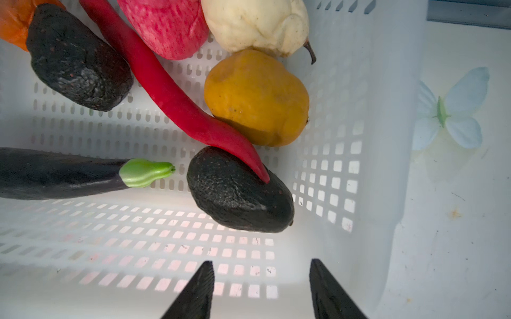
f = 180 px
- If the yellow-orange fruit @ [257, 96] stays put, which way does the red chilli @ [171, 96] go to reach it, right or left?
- right
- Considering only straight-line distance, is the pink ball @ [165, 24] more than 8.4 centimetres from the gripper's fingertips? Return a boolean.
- true
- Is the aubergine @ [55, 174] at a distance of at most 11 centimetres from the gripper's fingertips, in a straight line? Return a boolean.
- false
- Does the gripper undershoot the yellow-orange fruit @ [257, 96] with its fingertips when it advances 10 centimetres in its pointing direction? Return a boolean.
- false
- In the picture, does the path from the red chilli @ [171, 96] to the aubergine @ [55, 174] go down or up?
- down
